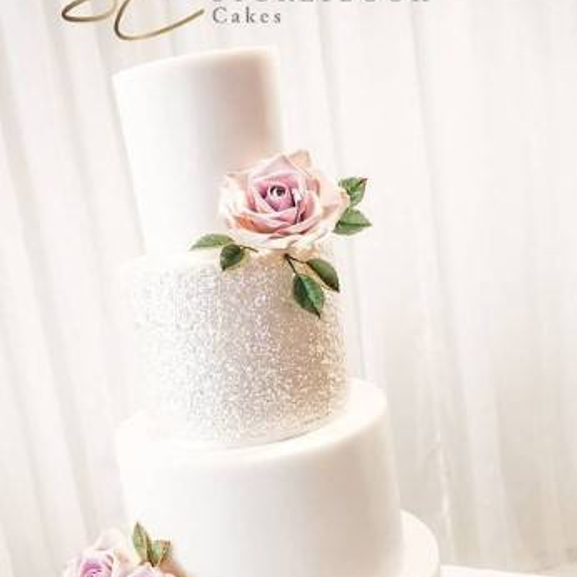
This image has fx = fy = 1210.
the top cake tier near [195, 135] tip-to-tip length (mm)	170
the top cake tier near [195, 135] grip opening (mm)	117
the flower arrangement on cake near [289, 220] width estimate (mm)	111
